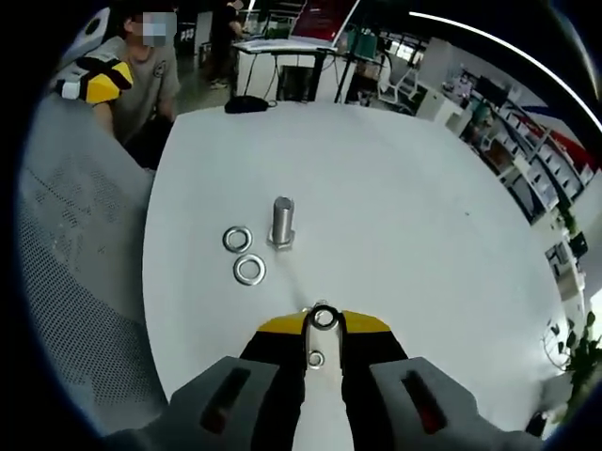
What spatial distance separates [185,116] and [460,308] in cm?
69.8

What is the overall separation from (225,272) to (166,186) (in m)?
0.182

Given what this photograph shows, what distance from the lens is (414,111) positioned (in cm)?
303.9

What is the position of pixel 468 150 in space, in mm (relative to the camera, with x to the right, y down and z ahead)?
(719, -352, 690)

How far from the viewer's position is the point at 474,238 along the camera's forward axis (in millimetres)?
319

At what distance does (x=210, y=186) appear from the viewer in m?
0.257

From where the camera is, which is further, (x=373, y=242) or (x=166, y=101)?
(x=166, y=101)

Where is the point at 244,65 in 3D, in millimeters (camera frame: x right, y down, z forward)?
(-725, -1587, 1394)

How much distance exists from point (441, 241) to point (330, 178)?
0.216 m

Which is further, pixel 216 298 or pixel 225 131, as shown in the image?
pixel 225 131

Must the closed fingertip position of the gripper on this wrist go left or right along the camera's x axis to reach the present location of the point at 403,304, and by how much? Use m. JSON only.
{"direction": "right", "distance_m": 0.094}

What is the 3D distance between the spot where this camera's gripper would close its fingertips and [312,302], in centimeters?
7.5

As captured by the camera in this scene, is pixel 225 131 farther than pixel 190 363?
Yes

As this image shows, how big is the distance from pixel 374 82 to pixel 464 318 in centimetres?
260.4

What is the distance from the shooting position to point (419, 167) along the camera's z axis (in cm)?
41.7

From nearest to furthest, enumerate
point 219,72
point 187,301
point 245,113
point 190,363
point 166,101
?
point 190,363 < point 187,301 < point 245,113 < point 166,101 < point 219,72

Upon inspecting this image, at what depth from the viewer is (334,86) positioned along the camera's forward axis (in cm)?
181.5

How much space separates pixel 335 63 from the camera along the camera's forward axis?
156.3 cm

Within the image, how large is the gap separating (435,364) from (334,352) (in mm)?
138

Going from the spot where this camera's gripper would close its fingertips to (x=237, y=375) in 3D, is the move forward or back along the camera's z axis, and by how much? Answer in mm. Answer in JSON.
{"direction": "back", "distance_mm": 81}

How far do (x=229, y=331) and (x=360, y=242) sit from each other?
0.617ft

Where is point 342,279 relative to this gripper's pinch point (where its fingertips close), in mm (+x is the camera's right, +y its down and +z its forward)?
(18, 7, 91)

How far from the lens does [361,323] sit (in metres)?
0.088

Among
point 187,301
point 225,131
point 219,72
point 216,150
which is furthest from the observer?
point 219,72

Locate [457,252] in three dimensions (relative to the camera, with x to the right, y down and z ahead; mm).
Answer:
(246, 48, 284)

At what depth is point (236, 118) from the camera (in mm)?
386

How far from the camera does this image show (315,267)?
0.221 meters
